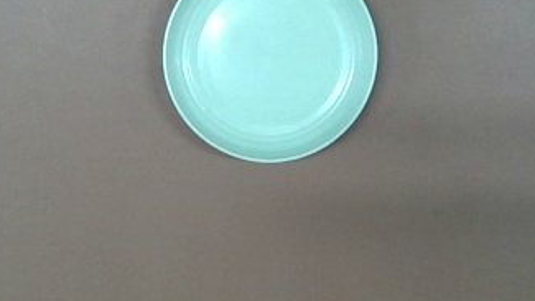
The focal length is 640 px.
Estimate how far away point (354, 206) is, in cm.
63.3
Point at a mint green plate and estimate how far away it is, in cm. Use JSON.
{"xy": [270, 48], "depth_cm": 61.3}
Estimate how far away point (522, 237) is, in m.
0.63
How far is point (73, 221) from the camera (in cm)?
64.1
